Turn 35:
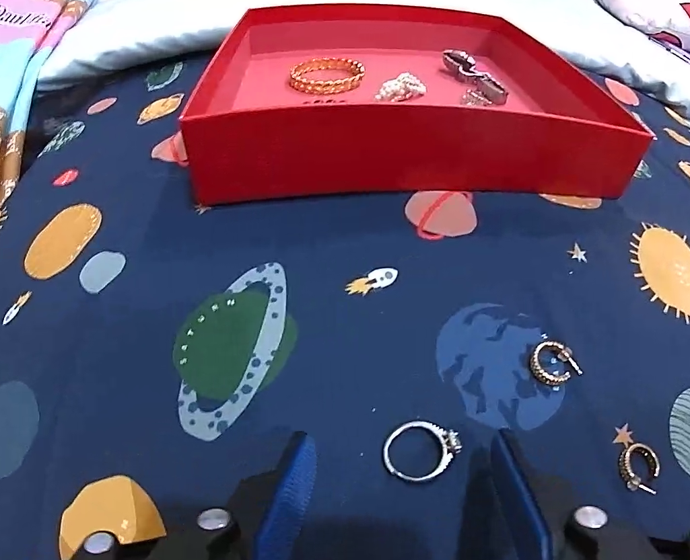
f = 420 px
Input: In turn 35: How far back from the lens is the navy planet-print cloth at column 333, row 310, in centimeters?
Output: 15.8
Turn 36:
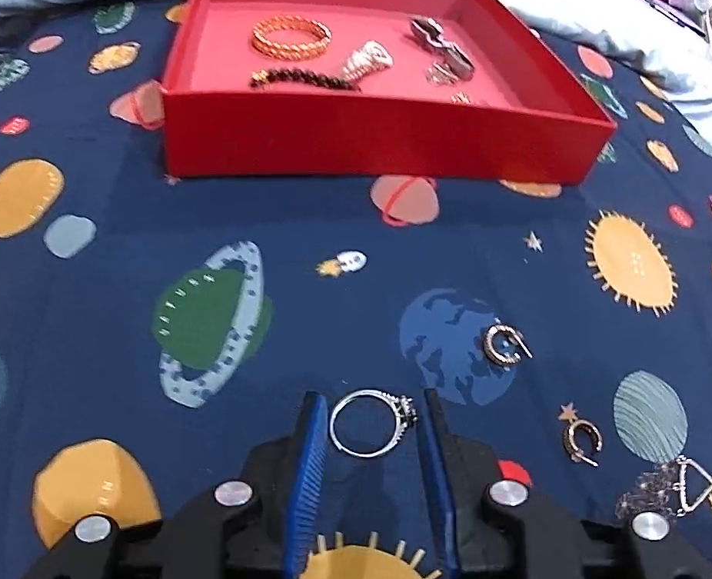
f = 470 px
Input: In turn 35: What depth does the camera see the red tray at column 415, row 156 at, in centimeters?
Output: 18.7
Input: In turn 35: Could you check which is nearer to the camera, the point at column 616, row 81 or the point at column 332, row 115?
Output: point at column 332, row 115
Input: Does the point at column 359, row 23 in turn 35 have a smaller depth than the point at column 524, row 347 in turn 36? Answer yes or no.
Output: no
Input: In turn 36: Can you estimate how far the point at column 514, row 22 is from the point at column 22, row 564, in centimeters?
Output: 43.7
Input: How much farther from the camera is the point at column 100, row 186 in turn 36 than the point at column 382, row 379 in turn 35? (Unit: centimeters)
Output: 6.8
